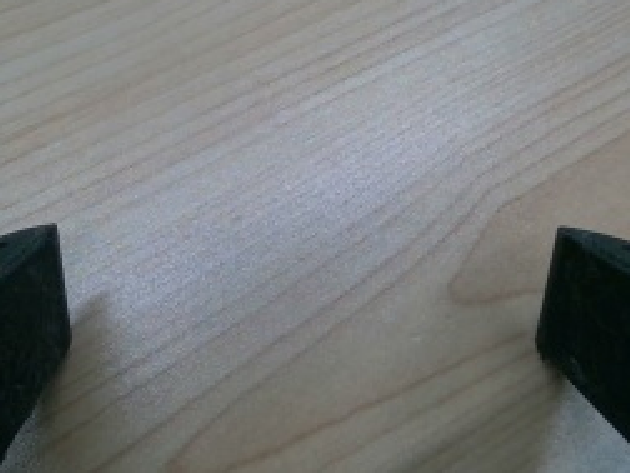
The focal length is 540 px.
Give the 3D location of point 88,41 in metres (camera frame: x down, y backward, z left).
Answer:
(-0.049, -0.128, 0.056)

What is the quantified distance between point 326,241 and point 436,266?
2.2 cm

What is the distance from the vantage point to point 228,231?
11.0cm

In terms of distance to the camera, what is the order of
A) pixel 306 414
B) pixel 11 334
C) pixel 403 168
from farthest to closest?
pixel 403 168 > pixel 306 414 > pixel 11 334

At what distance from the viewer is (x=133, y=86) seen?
12.3cm

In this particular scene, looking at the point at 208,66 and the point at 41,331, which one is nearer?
the point at 41,331

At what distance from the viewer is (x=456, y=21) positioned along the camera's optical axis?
0.142 metres

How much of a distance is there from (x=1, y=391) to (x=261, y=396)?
0.044 metres

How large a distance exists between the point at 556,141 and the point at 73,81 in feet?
0.367

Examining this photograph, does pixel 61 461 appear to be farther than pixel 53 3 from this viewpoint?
No

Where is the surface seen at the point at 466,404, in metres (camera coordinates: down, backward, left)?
(0.029, -0.100, -0.026)

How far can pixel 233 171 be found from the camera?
116mm

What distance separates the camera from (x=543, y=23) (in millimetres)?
144

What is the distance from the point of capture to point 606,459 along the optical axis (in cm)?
9.9

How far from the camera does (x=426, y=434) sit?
97mm

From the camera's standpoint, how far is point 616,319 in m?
0.079

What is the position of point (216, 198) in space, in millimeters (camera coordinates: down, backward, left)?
(-8, -113, 21)

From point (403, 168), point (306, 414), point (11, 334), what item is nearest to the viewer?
point (11, 334)

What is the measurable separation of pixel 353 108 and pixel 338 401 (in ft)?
0.215

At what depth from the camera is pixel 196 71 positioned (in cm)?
12.7

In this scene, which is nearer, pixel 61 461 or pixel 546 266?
pixel 61 461

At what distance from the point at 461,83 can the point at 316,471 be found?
0.092 metres

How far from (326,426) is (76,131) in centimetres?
8.2
